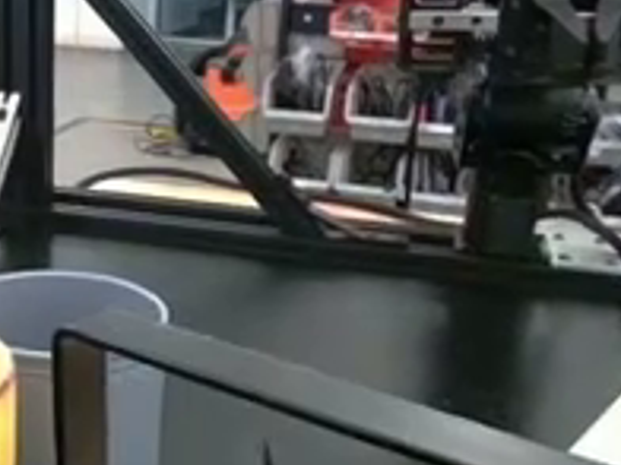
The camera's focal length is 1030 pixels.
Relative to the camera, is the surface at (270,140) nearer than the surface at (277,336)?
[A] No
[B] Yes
[A] No

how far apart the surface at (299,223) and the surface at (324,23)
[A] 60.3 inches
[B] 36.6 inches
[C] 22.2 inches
[A] 60.3 inches

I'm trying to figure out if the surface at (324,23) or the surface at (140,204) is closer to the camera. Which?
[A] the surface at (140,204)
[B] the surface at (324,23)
[A] the surface at (140,204)

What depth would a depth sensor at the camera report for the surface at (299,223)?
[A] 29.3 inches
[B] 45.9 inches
[A] 29.3 inches

